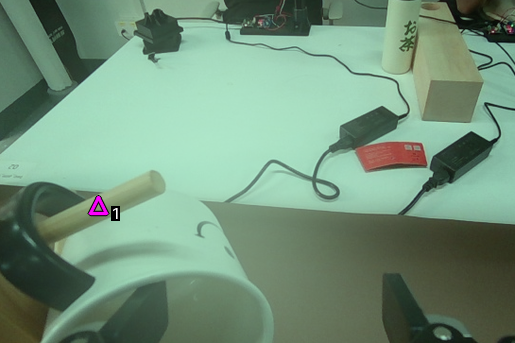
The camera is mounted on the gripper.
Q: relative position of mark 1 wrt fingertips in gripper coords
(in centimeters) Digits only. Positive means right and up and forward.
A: [-6.5, 4.2, -2.5]
